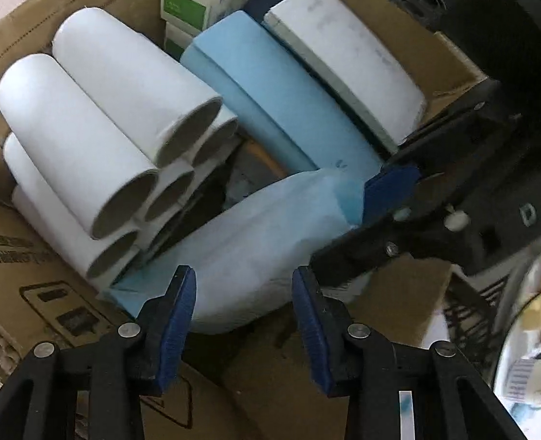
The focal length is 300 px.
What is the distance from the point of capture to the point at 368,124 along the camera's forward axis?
0.629ft

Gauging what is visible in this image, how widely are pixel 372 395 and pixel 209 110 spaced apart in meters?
0.125

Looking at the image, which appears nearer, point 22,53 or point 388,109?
point 22,53

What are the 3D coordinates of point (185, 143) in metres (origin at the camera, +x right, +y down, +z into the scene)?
(-0.039, -0.035, 0.130)

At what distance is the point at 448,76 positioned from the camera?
0.189 meters

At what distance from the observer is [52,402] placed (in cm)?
5.0

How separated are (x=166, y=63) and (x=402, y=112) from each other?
0.551 ft

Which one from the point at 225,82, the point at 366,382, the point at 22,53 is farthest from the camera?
the point at 225,82

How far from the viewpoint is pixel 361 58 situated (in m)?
0.181

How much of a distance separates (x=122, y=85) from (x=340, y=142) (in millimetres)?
134

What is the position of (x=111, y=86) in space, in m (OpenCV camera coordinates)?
(-0.070, -0.059, 0.109)

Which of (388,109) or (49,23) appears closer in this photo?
(49,23)

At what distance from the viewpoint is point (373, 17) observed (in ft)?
0.594

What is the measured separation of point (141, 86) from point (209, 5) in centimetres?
8.4

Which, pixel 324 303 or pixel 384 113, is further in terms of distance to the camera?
pixel 384 113

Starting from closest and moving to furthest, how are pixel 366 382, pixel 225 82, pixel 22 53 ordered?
pixel 366 382 → pixel 22 53 → pixel 225 82

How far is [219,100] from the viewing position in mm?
127

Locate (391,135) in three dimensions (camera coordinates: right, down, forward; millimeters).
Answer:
(87, -58, 193)

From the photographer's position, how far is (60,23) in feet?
0.329

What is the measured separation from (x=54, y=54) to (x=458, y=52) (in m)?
0.270

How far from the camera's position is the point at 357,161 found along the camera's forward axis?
190 millimetres

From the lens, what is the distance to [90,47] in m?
0.105
